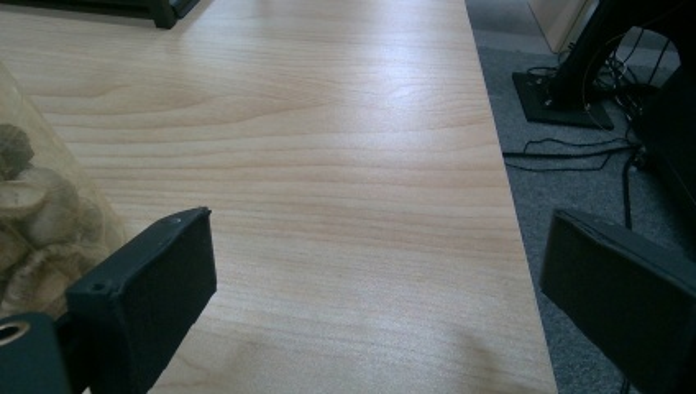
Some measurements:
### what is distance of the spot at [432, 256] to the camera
5.2 inches.

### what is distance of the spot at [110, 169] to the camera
6.0 inches.

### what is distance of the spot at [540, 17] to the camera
69.9 inches.

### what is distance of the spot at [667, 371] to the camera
2.4 inches.

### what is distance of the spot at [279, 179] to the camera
6.0 inches.

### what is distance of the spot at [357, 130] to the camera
6.9 inches.

